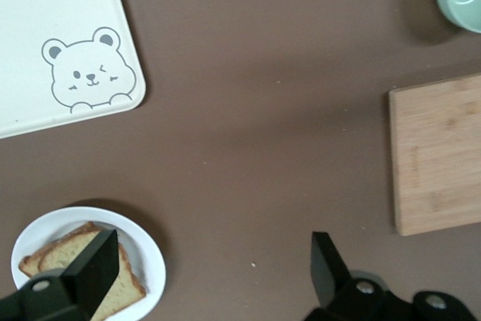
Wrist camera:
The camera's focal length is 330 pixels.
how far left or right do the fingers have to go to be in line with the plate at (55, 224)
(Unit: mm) 255 millimeters to the left
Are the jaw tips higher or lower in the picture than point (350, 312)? higher
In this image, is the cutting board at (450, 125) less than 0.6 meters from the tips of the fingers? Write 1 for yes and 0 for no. 1
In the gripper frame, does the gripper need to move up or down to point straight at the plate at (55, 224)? down
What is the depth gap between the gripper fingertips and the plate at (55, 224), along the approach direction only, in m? roughly 0.300 meters
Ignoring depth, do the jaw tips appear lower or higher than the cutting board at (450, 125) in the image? lower
